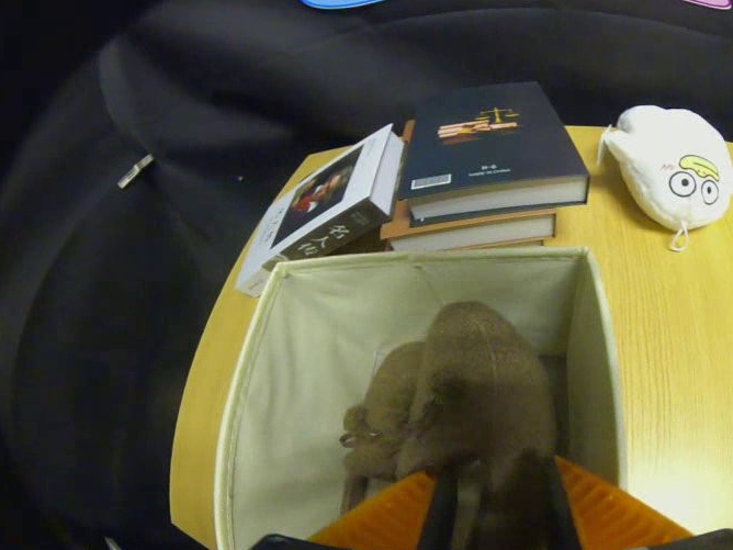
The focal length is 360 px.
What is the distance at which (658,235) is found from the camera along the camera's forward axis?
1.011ft

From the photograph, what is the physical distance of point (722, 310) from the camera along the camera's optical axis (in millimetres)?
223

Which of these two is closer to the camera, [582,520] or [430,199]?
[582,520]

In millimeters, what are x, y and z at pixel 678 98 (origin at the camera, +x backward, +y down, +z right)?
(-410, -427, 514)

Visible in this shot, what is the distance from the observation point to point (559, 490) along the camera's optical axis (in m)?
0.087

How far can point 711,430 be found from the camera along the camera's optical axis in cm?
16.9

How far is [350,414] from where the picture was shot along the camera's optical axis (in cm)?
27.1

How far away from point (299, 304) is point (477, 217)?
0.183m

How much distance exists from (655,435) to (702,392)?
0.220 feet

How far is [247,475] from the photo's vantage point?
17.8 centimetres

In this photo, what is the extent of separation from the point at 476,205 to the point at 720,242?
298 mm

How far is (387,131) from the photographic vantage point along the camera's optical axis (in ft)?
1.430

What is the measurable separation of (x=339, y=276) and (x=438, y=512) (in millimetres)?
171

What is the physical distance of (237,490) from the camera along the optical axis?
0.167 metres

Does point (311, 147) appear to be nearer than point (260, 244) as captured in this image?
No

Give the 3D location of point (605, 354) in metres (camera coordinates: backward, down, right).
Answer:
(-0.122, 0.037, 0.098)

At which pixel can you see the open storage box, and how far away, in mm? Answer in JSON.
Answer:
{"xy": [277, 373], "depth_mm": 226}

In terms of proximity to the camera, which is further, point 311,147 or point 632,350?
point 311,147
